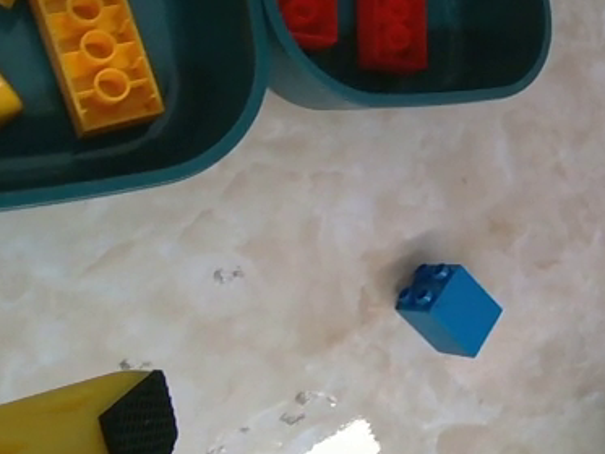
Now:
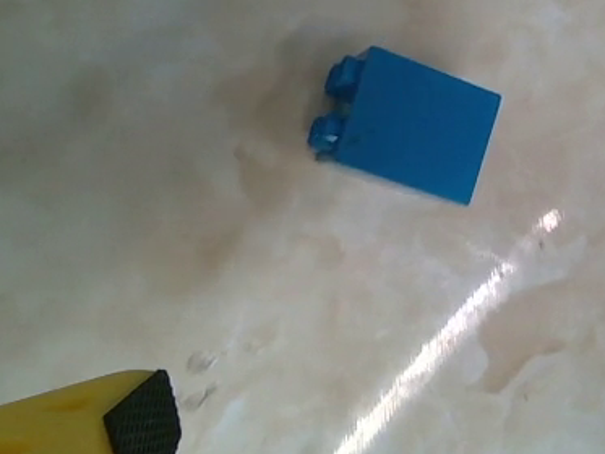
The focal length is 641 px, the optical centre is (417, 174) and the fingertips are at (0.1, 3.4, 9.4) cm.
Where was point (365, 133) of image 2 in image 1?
[444, 303]
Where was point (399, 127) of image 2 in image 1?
[459, 307]
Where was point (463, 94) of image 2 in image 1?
[487, 302]
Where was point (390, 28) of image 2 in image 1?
[449, 256]
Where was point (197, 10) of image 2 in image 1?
[371, 210]
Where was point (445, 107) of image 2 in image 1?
[479, 305]
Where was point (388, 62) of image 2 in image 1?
[464, 274]
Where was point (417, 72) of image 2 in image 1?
[472, 283]
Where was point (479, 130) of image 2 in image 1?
[489, 322]
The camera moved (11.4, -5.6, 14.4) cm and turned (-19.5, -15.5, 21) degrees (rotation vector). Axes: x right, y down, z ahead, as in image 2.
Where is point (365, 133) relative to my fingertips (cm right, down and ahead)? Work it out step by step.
Same point in image 1: (444, 303)
Lens distortion: small
Corrected for the turn = (444, 303) rotated by (19.5, 15.5, -21) degrees = (628, 35)
Shift in x = 628 - 365 = 263 px
Pixels from centre = 628 - 417 = 211 px
Depth = (focal length × move right - pixels from centre × move ahead) / shift = (641 × 11.4 - 211 × 14.4) / 263 = (7307.4 - 3038.4) / 263 = 4269 / 263 = 16.2 cm
Right of the camera = (x - centre x) × depth / focal length = (365 - 417) × 16.2 / 641 = -1.3 cm
Down from the camera = (y - centre y) × depth / focal length = (133 - 174) × 16.2 / 641 = -1.0 cm
From the fingertips = (right, down, depth) - fingertips = (-1.3, -1.0, 16.2) - (0.1, 3.4, 9.4) = (-1.4, -4.4, 6.8) cm
Would the fingertips close on that exact spot? no
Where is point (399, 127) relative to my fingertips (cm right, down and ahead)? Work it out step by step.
Same point in image 1: (459, 307)
Lens distortion: small
Corrected for the turn = (459, 307) rotated by (19.5, 15.5, -21) degrees = (645, 33)
Shift in x = 645 - 399 = 246 px
Pixels from centre = 645 - 417 = 228 px
Depth = (focal length × move right - pixels from centre × move ahead) / shift = (641 × 11.4 - 228 × 14.4) / 246 = (7307.4 - 3283.2) / 246 = 4024.2 / 246 = 16.4 cm
Right of the camera = (x - centre x) × depth / focal length = (399 - 417) × 16.4 / 641 = -0.5 cm
Down from the camera = (y - centre y) × depth / focal length = (127 - 174) × 16.4 / 641 = -1.2 cm
From the fingertips = (right, down, depth) - fingertips = (-0.5, -1.2, 16.4) - (0.1, 3.4, 9.4) = (-0.6, -4.6, 7.0) cm
Would the fingertips close on that exact spot? no
